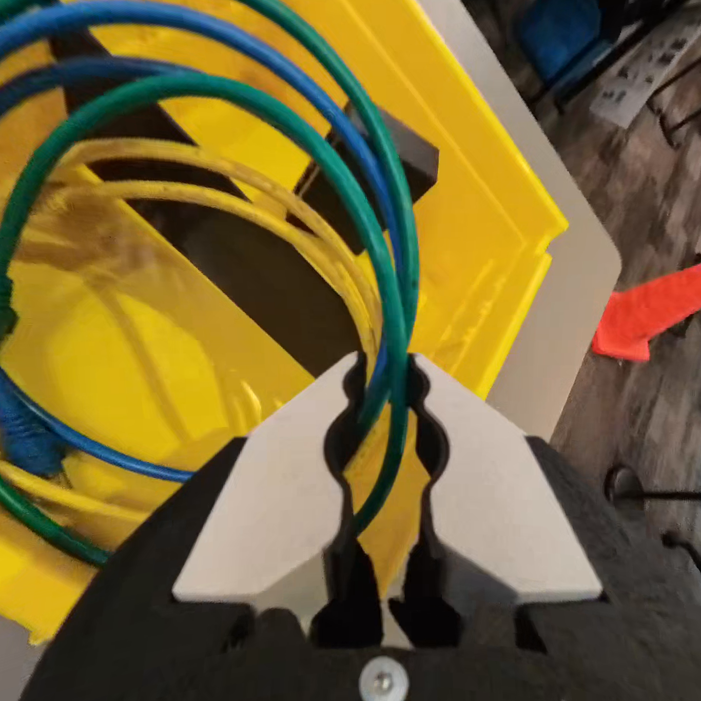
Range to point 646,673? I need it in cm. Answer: It's 4.5 cm away.
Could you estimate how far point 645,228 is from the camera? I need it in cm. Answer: About 215.1 cm from the camera.
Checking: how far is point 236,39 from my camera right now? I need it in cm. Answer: 13.6 cm.
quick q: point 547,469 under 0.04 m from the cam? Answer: No.
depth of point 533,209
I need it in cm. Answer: It's 24.8 cm away.
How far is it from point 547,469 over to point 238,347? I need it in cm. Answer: Around 18.7 cm, point to point.
